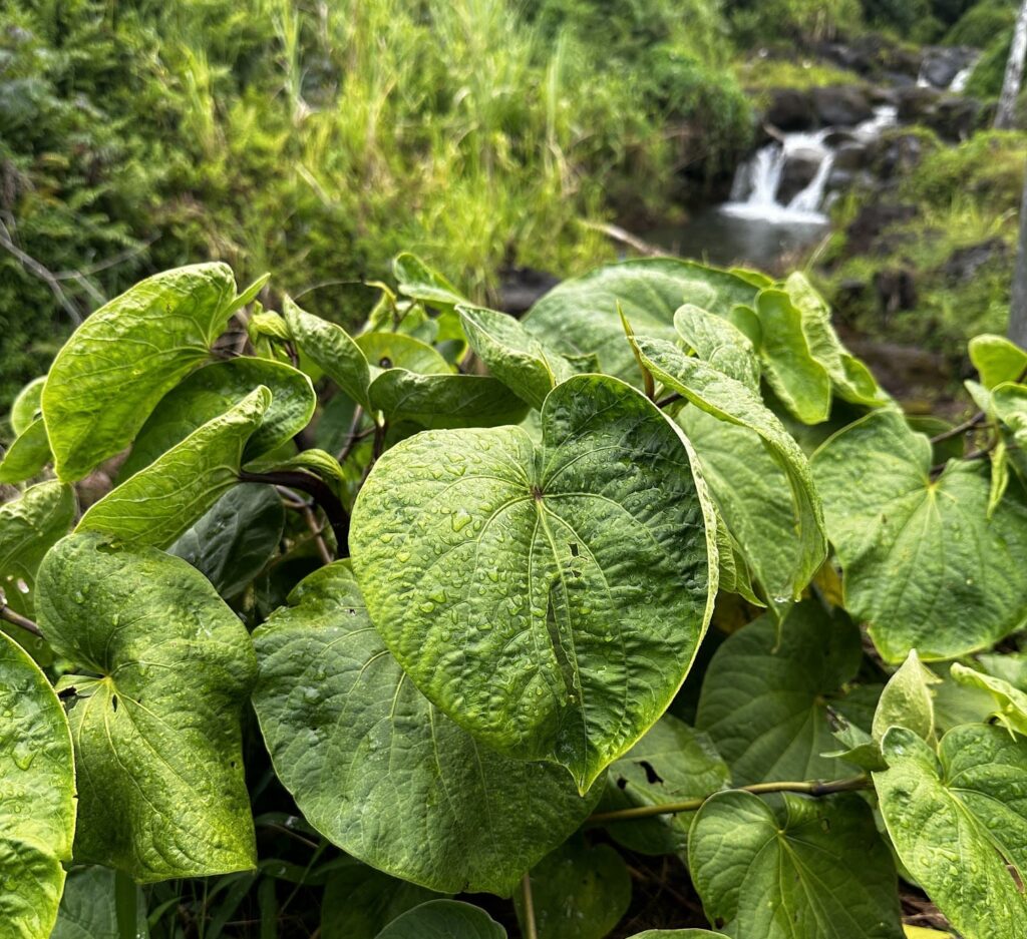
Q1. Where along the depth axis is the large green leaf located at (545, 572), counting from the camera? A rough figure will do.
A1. Roughly 0.42 m

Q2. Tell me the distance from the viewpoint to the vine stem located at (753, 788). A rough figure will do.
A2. Roughly 0.49 m

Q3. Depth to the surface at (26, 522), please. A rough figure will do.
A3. Roughly 0.48 m

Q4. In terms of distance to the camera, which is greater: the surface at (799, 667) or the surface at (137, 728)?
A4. The surface at (799, 667)

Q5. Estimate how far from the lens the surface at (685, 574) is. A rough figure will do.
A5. Roughly 0.41 m

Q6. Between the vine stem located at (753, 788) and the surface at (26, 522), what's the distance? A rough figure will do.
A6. Roughly 0.36 m

